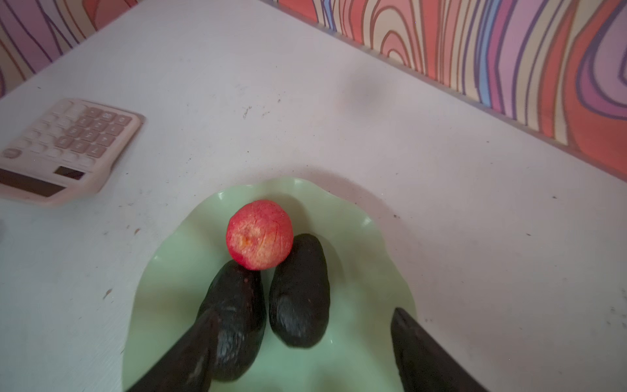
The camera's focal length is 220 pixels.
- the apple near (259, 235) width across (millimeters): 56
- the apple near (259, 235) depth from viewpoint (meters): 0.180
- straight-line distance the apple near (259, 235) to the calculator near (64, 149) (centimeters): 27.3
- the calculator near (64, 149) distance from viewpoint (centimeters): 26.1
